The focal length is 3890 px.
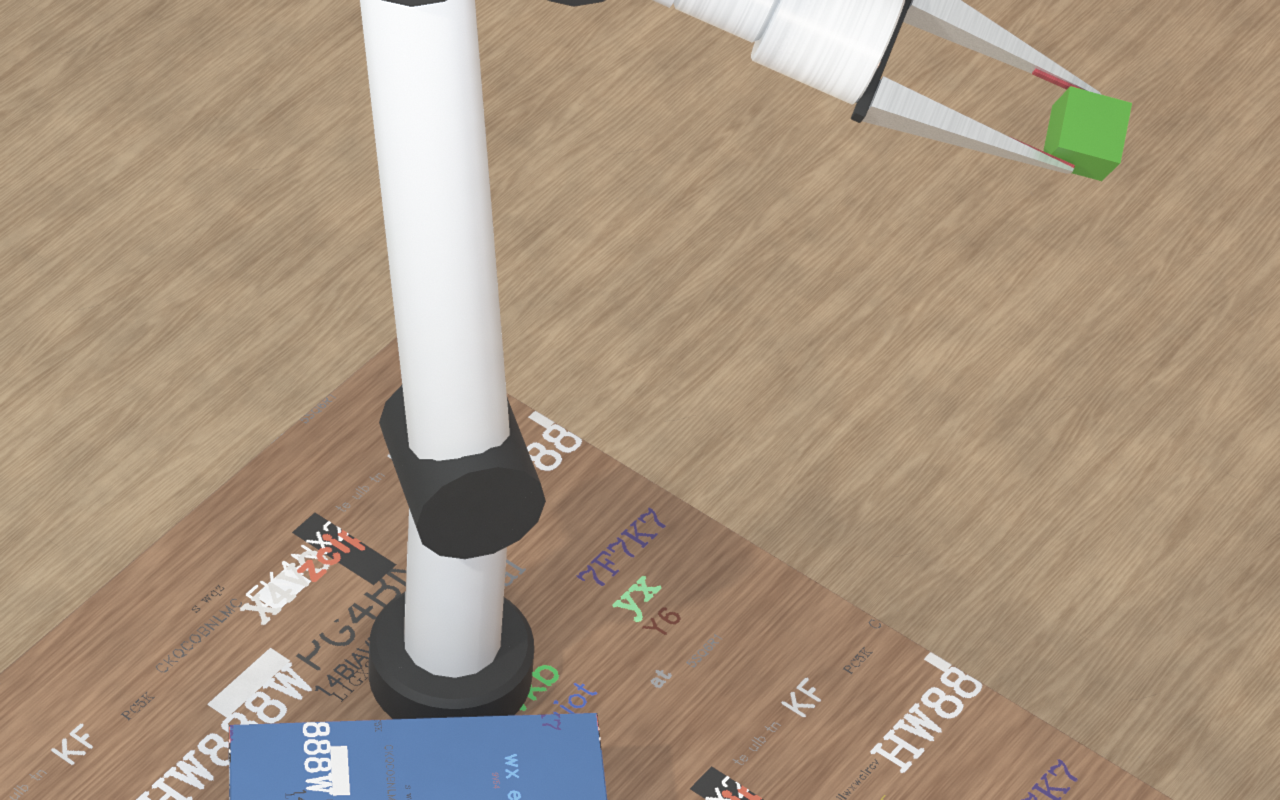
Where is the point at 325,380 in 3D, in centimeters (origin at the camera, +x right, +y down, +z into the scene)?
(-26.8, -1.7, 331.2)

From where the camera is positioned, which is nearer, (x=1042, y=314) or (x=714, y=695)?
(x=714, y=695)

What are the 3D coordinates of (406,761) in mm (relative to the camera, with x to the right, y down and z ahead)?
(-128, 198, 2128)

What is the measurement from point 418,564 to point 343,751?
113mm

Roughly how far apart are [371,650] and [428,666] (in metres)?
0.038

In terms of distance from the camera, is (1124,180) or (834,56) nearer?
(834,56)

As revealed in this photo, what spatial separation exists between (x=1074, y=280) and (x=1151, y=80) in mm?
287

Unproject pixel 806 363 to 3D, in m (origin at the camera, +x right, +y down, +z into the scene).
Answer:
(0.144, -0.032, 3.366)

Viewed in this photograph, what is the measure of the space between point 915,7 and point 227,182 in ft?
4.876

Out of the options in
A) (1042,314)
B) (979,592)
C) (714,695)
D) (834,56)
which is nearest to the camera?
(834,56)

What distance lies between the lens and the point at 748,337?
11.096 feet

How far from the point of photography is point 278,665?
226.1 cm

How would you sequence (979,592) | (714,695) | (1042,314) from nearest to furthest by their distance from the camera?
(714,695) < (979,592) < (1042,314)

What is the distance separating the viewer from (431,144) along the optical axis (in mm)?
1906

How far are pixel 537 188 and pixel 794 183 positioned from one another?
0.766ft

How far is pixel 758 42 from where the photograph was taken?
6.802 ft

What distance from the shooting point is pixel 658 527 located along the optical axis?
235.5 centimetres

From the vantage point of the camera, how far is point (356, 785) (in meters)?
2.115

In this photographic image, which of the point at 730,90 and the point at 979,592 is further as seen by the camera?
the point at 730,90

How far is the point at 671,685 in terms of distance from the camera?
227.2 centimetres

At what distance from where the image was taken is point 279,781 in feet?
6.932

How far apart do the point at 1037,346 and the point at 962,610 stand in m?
0.317

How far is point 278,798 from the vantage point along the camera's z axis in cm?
210.5
